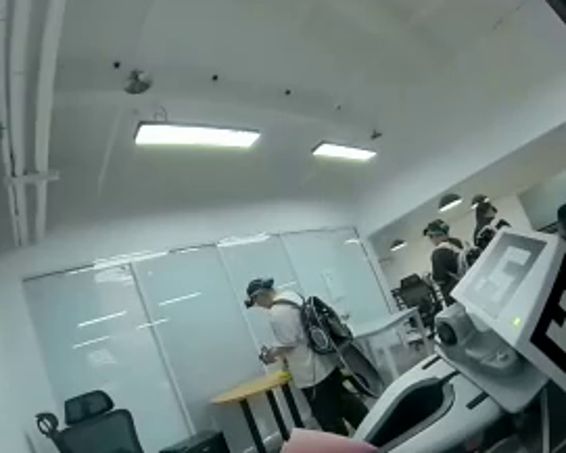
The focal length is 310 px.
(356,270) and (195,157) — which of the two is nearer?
(195,157)

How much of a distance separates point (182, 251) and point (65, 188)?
1.475m

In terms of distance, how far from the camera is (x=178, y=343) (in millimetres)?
2907

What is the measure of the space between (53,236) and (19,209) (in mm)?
698

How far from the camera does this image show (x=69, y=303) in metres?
2.428

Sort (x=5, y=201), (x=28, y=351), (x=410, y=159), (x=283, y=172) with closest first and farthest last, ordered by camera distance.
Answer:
(x=28, y=351)
(x=5, y=201)
(x=283, y=172)
(x=410, y=159)

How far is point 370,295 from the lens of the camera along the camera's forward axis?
5.447m

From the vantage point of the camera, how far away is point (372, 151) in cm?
459.3

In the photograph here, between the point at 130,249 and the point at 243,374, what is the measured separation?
6.155 ft

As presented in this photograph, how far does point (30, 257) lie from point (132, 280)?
1.056 m

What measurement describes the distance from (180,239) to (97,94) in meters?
1.764

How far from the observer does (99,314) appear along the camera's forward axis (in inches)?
100.65

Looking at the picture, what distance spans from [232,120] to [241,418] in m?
3.386

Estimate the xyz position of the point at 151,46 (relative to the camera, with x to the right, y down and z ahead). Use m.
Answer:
(-1.094, -1.730, 2.761)

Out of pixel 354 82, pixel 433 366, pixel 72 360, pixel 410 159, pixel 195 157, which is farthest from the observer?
pixel 410 159

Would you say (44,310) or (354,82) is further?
(354,82)

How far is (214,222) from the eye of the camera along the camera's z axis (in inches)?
158.07

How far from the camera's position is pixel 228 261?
12.664 ft

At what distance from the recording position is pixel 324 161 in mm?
5567

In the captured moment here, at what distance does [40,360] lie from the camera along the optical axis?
77.81 inches

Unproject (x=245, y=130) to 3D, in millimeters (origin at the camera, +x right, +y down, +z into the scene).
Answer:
(-324, -897, 3028)

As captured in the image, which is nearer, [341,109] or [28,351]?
[28,351]

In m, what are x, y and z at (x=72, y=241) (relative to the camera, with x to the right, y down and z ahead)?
(-2.079, 0.029, 2.749)
